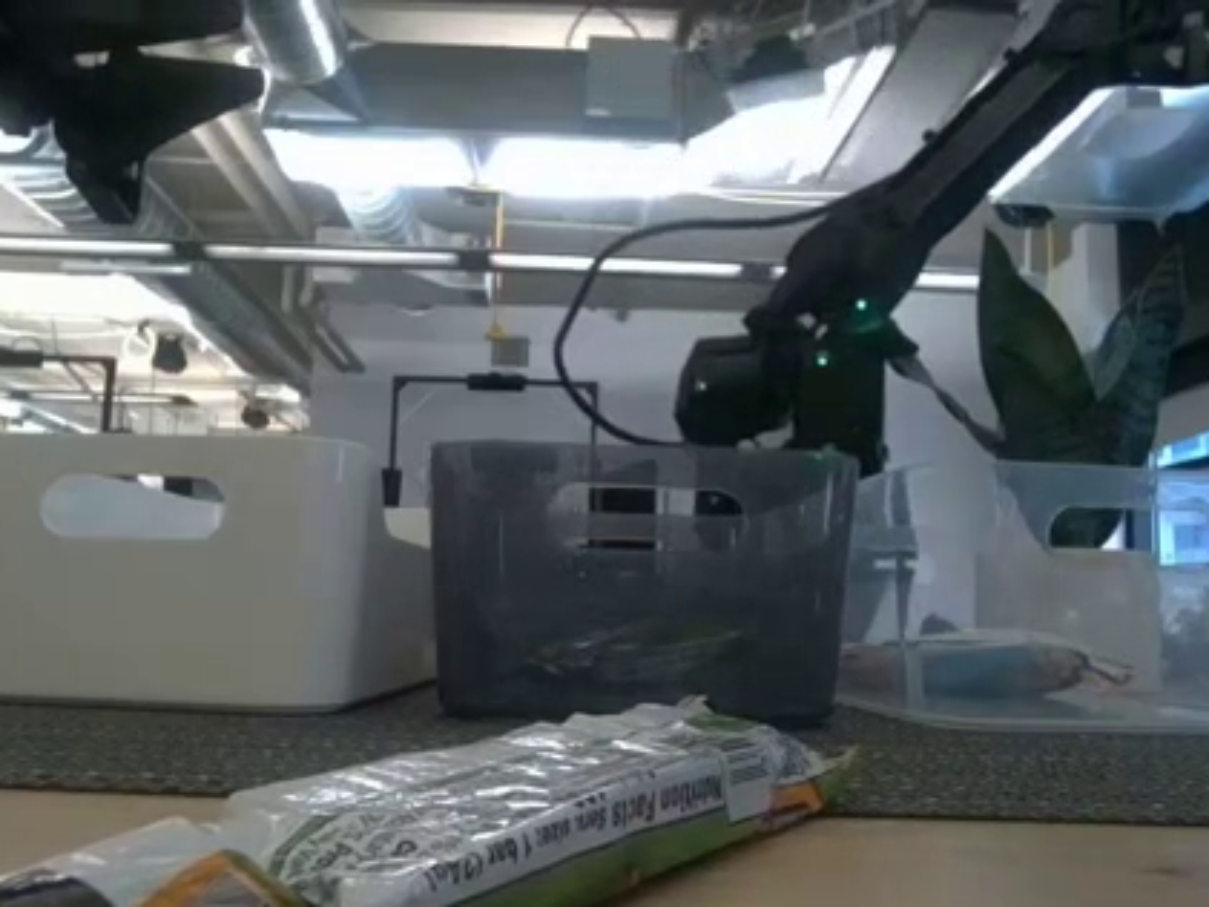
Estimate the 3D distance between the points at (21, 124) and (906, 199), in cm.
46.9
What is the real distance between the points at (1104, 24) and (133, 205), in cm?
51.5
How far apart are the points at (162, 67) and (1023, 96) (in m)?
0.456
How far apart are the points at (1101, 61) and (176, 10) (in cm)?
47.5
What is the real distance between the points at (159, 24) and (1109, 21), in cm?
47.9
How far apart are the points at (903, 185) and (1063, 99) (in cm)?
9.4
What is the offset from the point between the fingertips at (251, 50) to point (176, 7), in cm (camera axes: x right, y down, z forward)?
-1.8, -0.2, -2.8
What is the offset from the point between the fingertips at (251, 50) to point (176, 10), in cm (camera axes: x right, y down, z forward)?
-1.8, -0.1, -2.8
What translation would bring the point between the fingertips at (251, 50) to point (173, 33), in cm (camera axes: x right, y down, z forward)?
-2.0, 0.7, -2.6
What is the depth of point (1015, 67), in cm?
54.0
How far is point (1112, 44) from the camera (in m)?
0.504
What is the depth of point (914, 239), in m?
0.571
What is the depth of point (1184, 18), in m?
0.471
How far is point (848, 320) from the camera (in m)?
0.588
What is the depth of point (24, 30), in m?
0.331
